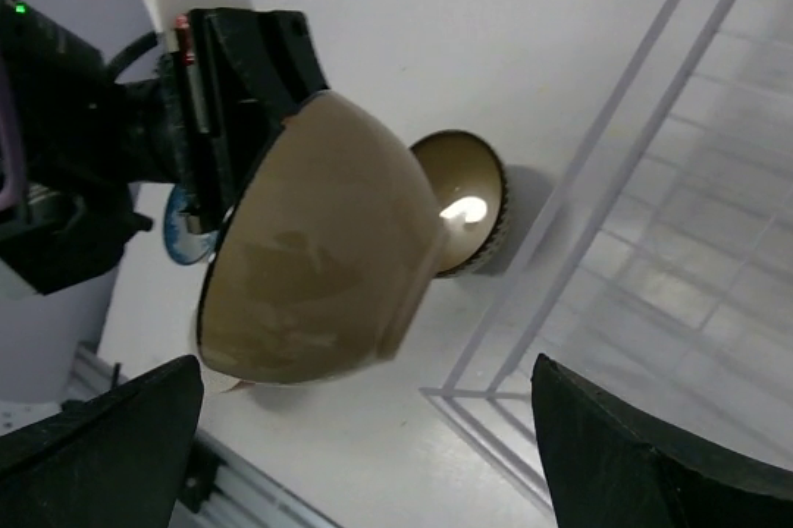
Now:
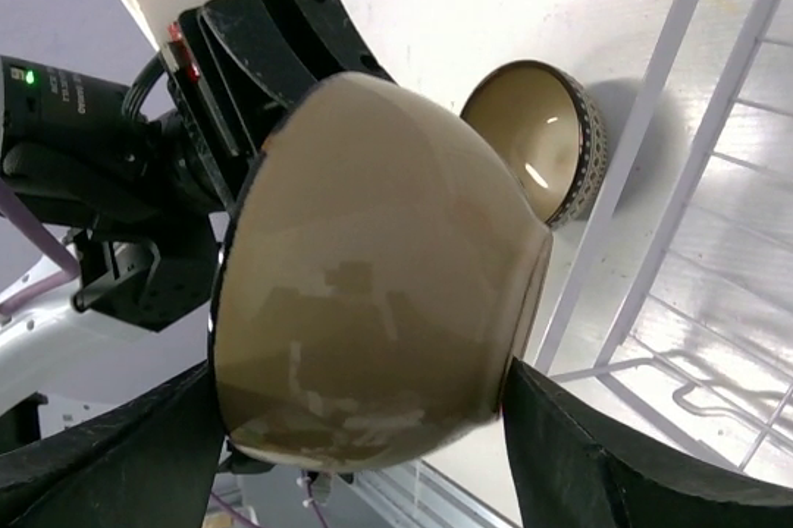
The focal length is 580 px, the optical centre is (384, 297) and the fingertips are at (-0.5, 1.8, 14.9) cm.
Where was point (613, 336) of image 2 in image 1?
[502, 370]
